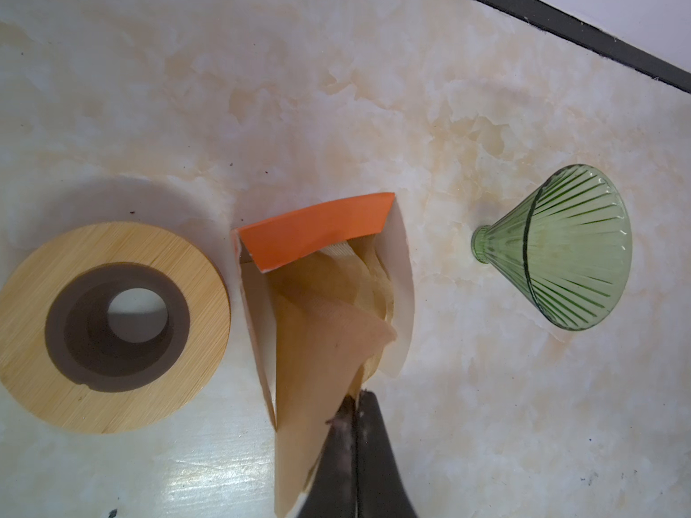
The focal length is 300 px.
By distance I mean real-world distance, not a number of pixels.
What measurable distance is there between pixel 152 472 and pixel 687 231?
0.58 meters

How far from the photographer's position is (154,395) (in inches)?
6.41

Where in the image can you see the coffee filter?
[319,355]

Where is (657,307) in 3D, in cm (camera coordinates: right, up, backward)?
(36.2, -5.3, -34.0)

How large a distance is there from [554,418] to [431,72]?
32.4 centimetres

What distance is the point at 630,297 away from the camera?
0.32 meters

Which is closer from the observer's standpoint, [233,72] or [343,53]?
[233,72]

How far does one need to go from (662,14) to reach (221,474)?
21.87 inches

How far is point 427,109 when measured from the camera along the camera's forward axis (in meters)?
0.23

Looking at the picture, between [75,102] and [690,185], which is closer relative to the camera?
[75,102]

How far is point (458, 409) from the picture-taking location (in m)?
0.26

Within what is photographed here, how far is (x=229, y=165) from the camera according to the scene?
188mm

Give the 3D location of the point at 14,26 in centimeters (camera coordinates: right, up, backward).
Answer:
(-16.9, 11.1, -15.2)

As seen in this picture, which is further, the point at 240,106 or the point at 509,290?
the point at 509,290

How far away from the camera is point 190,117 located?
0.18m

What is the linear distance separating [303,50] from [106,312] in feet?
0.63

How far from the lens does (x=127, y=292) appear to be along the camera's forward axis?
0.18m

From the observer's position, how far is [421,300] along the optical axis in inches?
9.43
